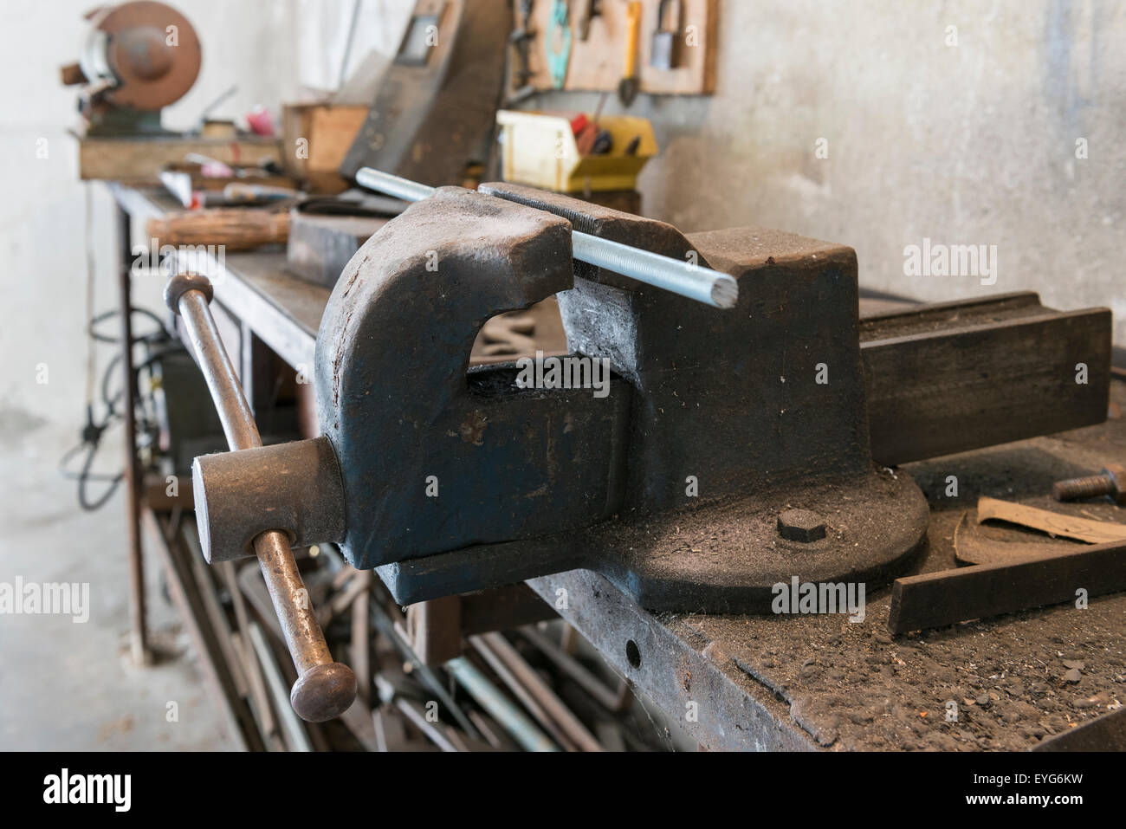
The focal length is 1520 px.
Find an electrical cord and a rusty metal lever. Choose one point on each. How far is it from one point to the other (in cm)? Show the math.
Electrical cord: pixel (113, 404), depth ≈ 232.4 cm
Rusty metal lever: pixel (273, 544), depth ≈ 97.6 cm
Gap in the image plane ≈ 51.0 cm
Depth gap = 232.4 - 97.6 = 134.8 cm
Distance = √(gap in the image plane² + depth gap²) = √(51.0² + 134.8²) = 144.1 cm
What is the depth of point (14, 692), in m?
2.127
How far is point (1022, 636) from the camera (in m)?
0.992
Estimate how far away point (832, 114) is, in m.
1.536
